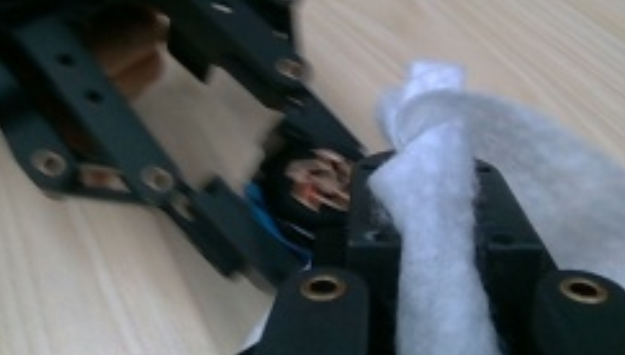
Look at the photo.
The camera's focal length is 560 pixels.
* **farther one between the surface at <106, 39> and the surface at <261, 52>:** surface at <106, 39>
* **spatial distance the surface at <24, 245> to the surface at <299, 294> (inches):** 6.8
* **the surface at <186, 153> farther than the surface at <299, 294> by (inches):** 6.2
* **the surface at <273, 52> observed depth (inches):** 5.7
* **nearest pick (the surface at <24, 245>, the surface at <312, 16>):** surface at <24, 245>
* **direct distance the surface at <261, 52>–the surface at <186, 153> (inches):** 3.7
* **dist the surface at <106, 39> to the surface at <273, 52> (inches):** 2.3
